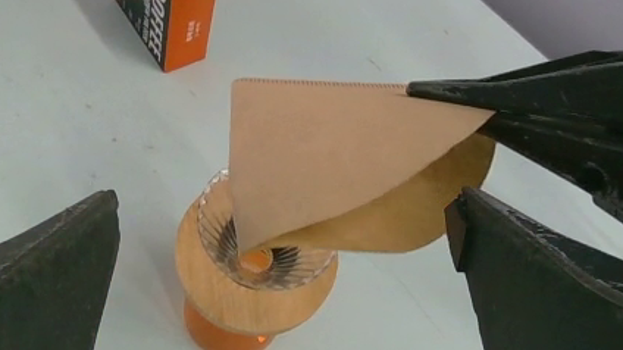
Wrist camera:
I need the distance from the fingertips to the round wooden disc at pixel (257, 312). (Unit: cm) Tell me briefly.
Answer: It's 26.4 centimetres.
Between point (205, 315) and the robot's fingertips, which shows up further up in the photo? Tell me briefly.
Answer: In the photo, the robot's fingertips appear further up.
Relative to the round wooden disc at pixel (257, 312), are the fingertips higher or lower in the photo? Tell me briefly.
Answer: In the photo, the fingertips appear higher than the round wooden disc at pixel (257, 312).
